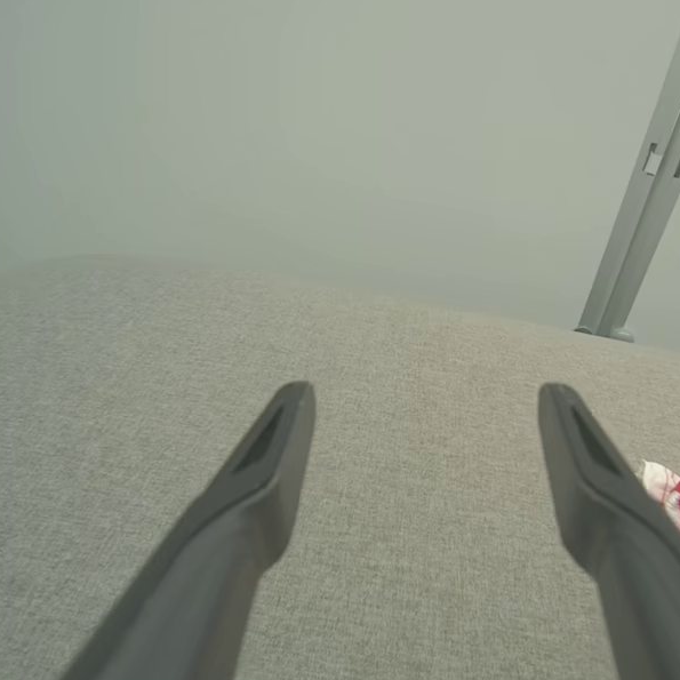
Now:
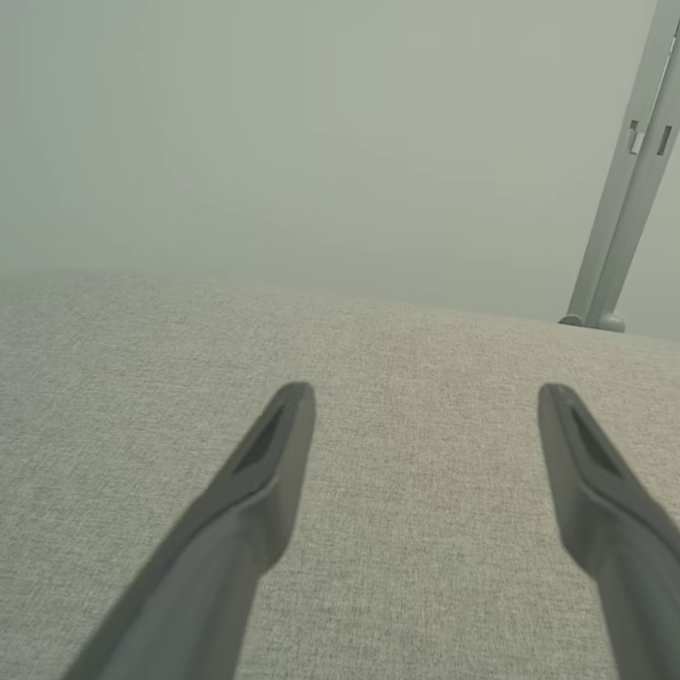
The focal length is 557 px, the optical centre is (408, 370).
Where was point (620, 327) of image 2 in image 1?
[630, 339]
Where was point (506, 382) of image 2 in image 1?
[530, 379]
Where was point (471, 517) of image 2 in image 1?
[500, 495]
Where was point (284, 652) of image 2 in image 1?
[335, 600]
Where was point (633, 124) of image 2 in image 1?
[652, 146]
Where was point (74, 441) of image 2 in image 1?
[135, 409]
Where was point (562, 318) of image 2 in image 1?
[576, 327]
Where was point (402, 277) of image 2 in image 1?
[422, 281]
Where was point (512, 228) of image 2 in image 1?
[531, 239]
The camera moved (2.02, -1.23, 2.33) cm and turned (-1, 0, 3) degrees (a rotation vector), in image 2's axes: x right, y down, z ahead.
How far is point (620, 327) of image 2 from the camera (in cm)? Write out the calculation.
Same point in image 1: (630, 339)
Lens distortion: small
Corrected for the turn = (630, 339) rotated by (1, 0, -3) degrees = (628, 318)
Shift in y = 318 - 327 = -9 px, too small to triangulate
Depth ≈ 82.3 cm
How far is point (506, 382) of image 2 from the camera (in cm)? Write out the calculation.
Same point in image 1: (530, 379)
Lens distortion: small
Corrected for the turn = (530, 379) rotated by (1, 0, -3) degrees = (530, 363)
Shift in x = 530 - 506 = 24 px
Pixels from centre = 530 - 408 = 122 px
Depth = (focal length · move right - pixels from centre · move ahead) / shift = (557 · 2.02 - 122 · 2.33) / 24 = (1125.14 - 284.26) / 24 = 840.88 / 24 = 35.0 cm
